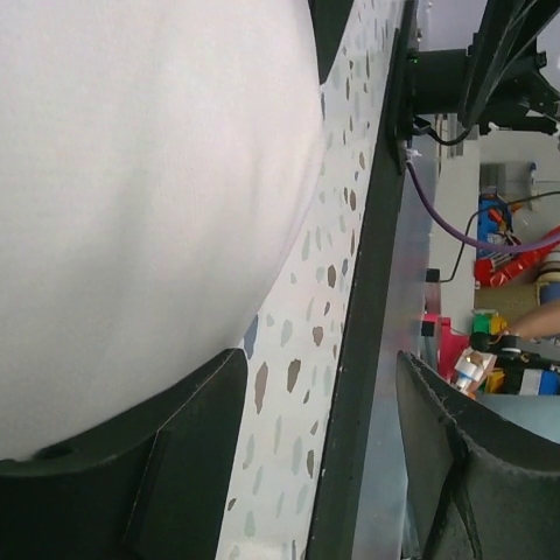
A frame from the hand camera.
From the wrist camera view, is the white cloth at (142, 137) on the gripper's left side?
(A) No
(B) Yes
(B)
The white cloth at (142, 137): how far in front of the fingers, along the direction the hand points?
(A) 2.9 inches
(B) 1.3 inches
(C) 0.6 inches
(C)
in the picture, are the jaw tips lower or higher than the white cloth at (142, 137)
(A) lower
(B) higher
(A)
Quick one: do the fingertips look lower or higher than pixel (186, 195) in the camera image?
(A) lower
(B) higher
(A)
